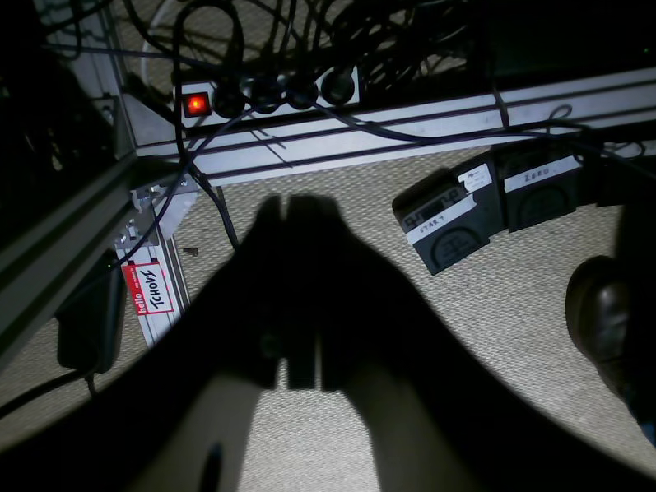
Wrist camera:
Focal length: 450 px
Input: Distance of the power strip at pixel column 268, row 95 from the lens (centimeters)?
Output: 51.9 cm
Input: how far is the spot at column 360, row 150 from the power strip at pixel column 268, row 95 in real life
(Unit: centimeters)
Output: 12.6 cm
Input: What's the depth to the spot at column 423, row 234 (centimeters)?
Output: 62.2 cm
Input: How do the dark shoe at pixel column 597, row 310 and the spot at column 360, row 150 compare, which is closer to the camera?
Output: the spot at column 360, row 150
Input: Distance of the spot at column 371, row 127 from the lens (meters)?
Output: 0.536 m
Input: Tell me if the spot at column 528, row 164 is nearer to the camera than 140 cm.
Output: yes
